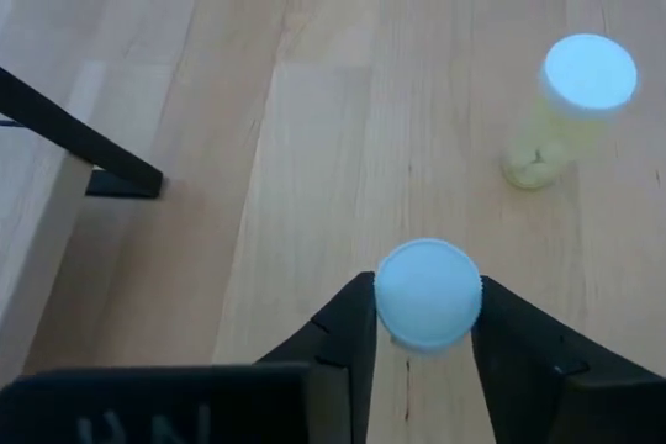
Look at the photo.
**To find the small pale bottle at <588, 69> in the image after spotting the white cap at <427, 284>, should I look right or left?
(a) left
(b) right**
b

**To reach the small pale bottle at <588, 69> from the image centre, should the gripper move away from or towards the image's left edge?
(a) away from
(b) towards**
a

